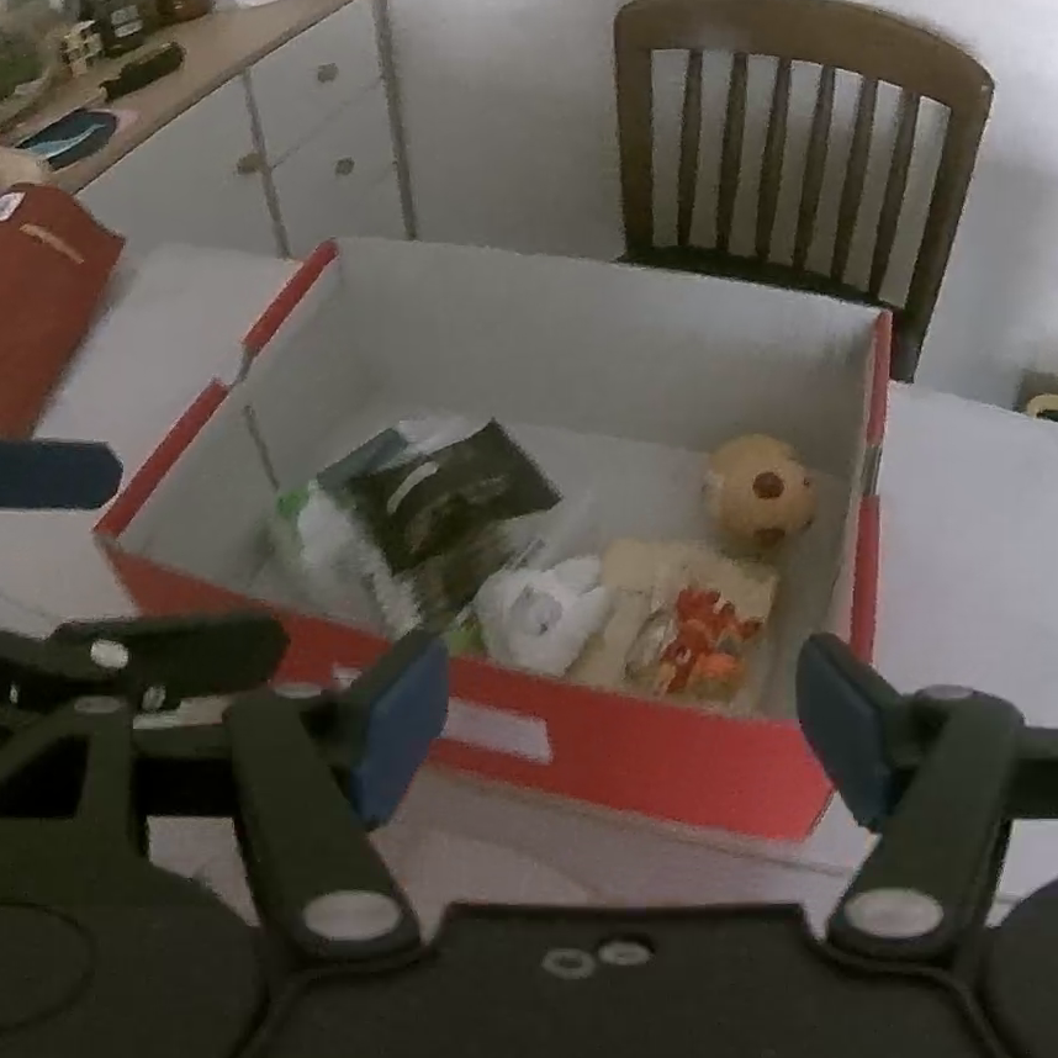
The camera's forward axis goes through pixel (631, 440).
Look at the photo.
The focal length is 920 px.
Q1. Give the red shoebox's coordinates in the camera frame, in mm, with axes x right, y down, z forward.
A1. (-4, -29, 458)

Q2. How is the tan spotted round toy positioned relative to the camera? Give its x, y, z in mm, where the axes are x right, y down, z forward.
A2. (57, 24, 390)

